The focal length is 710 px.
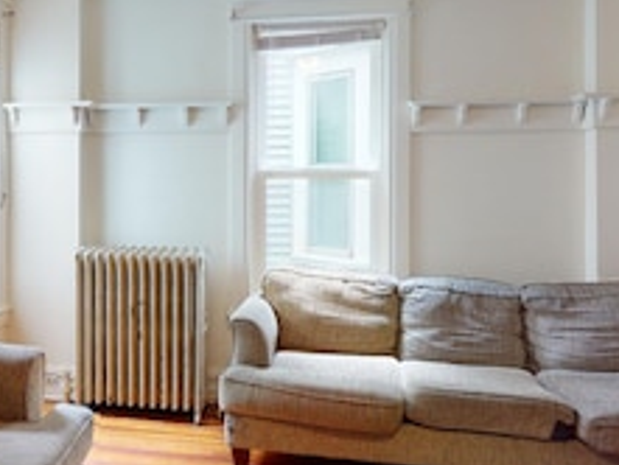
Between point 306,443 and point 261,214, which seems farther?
point 261,214

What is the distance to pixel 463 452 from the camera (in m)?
3.04

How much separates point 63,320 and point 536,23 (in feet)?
9.91

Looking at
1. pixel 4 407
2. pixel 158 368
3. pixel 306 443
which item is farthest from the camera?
pixel 158 368

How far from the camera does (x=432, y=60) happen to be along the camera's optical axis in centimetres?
405

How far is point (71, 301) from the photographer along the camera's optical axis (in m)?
3.87

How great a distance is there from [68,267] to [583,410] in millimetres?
2624

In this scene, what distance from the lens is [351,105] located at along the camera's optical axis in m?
4.15

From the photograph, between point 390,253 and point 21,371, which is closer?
point 21,371

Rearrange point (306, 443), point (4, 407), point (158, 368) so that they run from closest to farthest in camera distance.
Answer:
point (4, 407) → point (306, 443) → point (158, 368)

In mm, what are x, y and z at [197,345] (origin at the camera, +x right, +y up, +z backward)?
(-622, -606, -3725)

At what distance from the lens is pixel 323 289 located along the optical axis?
3.71 metres

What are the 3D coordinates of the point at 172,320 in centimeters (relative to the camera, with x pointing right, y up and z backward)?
(-76, -47, -373)

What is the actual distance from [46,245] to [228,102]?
4.33 feet

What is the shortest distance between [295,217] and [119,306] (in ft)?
3.74

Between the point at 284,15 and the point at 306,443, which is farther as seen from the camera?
the point at 284,15

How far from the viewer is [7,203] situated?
386 cm

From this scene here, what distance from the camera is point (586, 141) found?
400cm

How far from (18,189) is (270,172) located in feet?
4.79

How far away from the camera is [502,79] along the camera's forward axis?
13.3 ft

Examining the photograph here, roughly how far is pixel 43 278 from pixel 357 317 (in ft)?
5.81

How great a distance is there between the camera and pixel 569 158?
4030 mm

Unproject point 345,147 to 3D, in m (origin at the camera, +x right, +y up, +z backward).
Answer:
(0.16, 0.48, -4.14)
